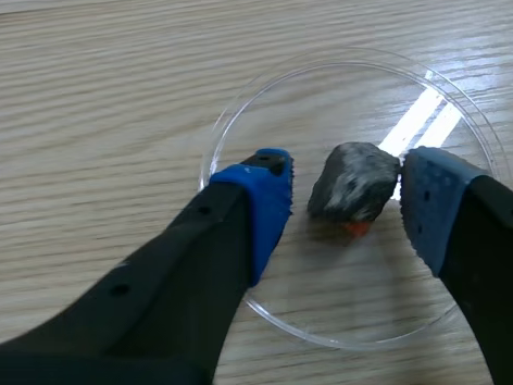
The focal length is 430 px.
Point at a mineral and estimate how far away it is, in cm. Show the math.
Location: (350, 184)
Opposite edges: (337, 223), (374, 145)
Size in pixels = sqrt((374 - 337)^2 + (223 - 145)^2) = 86 px
Physical size: about 2.6 cm
Depth = focal length * physical size / size in pixels = 430 * 2.6 / 86 = 13.0 cm
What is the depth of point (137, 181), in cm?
13.2
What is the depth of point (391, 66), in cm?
14.7
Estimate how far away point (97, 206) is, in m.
0.13
